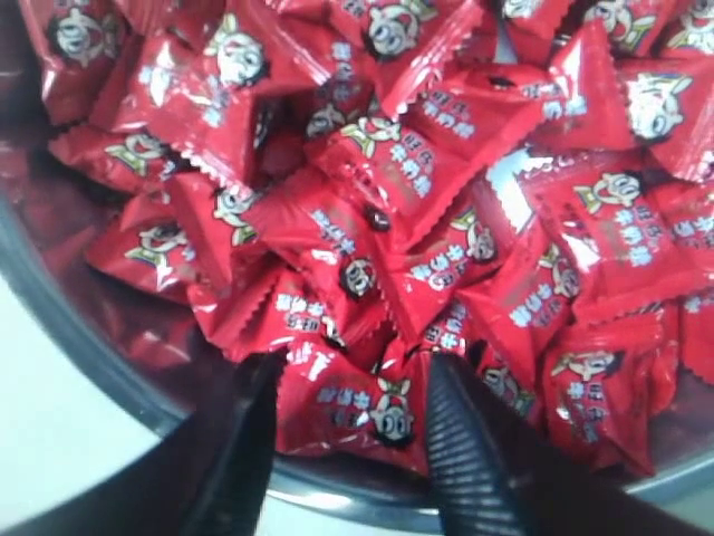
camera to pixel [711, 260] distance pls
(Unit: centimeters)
13.5cm
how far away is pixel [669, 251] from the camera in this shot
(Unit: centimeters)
13.2cm
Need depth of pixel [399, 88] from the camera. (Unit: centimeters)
12.8cm
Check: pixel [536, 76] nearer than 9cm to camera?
no
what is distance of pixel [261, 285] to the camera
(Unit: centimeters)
14.9cm
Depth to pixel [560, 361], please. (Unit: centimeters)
13.7cm
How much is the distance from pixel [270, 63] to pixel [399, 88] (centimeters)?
3.0cm
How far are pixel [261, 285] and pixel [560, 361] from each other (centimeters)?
7.9cm
